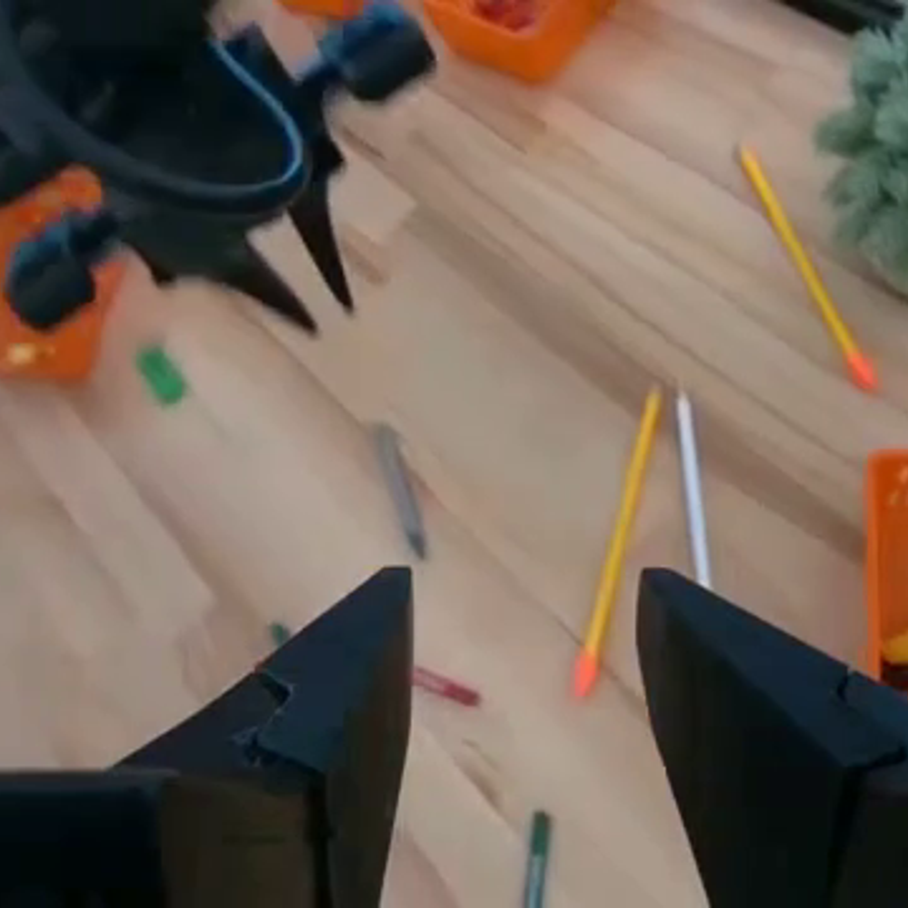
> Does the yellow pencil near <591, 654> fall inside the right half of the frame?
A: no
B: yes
B
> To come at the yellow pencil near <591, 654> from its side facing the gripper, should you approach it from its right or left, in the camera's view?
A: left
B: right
A
